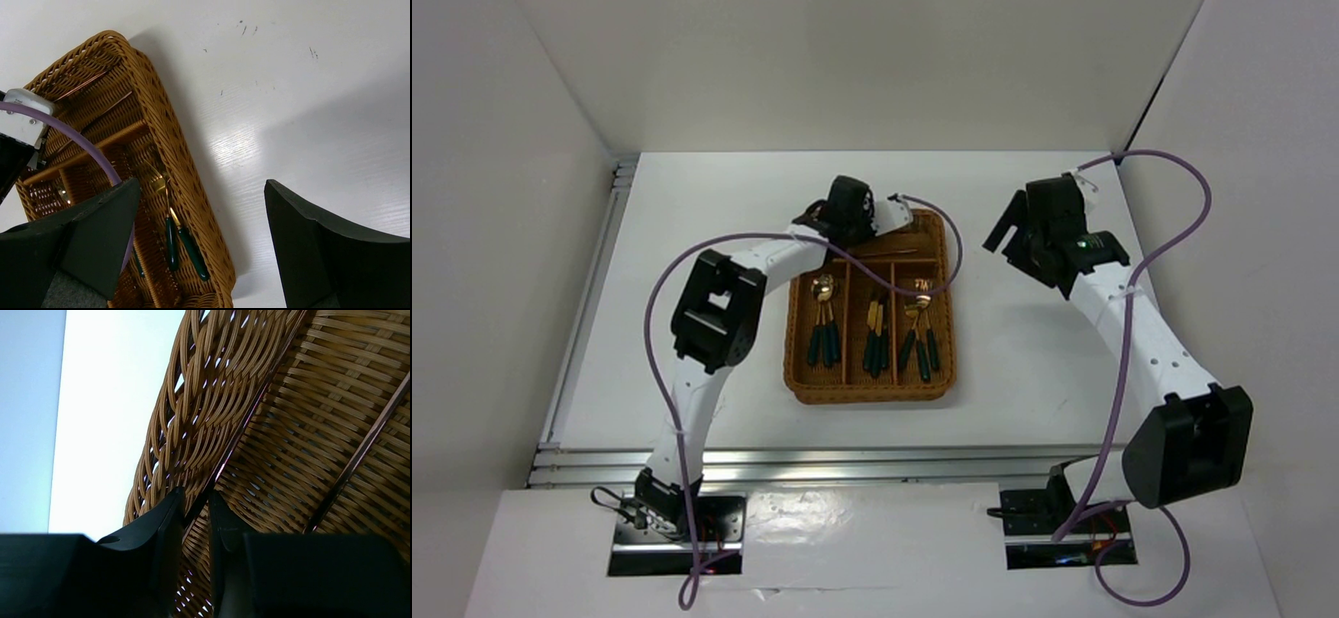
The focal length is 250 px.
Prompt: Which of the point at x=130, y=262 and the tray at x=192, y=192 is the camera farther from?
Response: the point at x=130, y=262

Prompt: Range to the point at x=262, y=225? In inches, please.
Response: 13 inches

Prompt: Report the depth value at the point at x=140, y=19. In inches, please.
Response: 14 inches

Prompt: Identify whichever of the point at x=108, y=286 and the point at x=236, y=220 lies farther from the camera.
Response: the point at x=236, y=220

